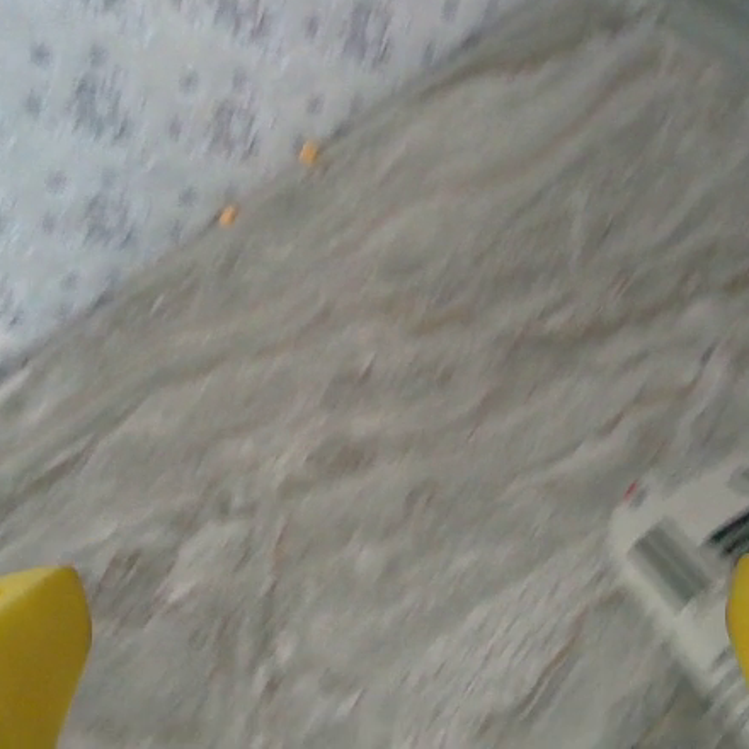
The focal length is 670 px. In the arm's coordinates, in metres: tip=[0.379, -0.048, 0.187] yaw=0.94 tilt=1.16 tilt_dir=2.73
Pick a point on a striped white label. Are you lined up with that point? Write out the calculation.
Striped white label: pixel (668, 566)
Spot straight below the gripper: (646, 736)
Offset right in the image ≈ 0.022 m
Offset up in the image ≈ 0.039 m
Image right, in the arm's axes = (cos(yaw), sin(yaw)) = (cos(0.94), sin(0.94)) = (0.590, 0.808)
Image up, in the arm's axes = (-sin(yaw), cos(yaw)) = (-0.808, 0.590)
Move = offset right × image right + offset up × image up = 0.022 × (0.590, 0.808) + 0.039 × (-0.808, 0.590) = (-0.019, 0.041) m
New position = tip + move = (0.379, -0.048) + (-0.019, 0.041) = (0.360, -0.007) m
Length of the move = √((-0.019)² + 0.041²) = 0.045 m
Lined up (within 0.02 m)? 0.045 ≥ 0.02, so no
